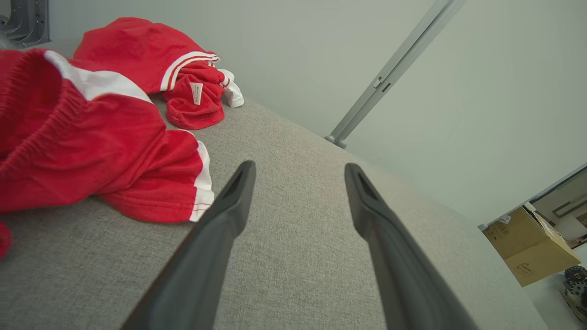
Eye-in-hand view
Camera-wise, the spot at [171, 103] or the spot at [390, 61], which is closer?
Answer: The spot at [171, 103].
Does the spot at [95, 301] sit beyond the 300 millimeters mark from the camera?
Answer: No.
What's the camera depth reading for the spot at [104, 283] in mm? A rough figure will do.
Answer: ~141 millimeters.
Length of the straight line joining the spot at [104, 283] and the spot at [171, 103] in mm? A rough figure will do.
Answer: ~203 millimeters.
Does the spot at [505, 236] appear deeper in the image than the spot at [348, 97]?
Answer: Yes.
